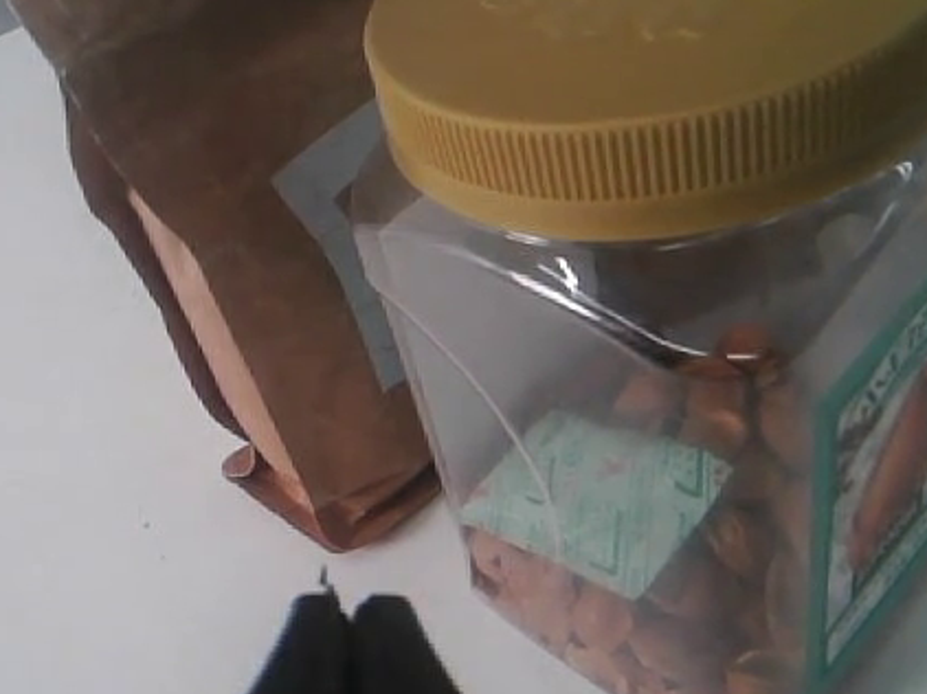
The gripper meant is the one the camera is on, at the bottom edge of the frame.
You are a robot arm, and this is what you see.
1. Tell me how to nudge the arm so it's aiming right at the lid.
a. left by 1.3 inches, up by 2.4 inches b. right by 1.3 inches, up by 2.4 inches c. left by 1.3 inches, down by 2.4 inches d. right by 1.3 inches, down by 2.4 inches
b. right by 1.3 inches, up by 2.4 inches
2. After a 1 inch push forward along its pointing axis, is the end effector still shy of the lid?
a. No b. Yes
b. Yes
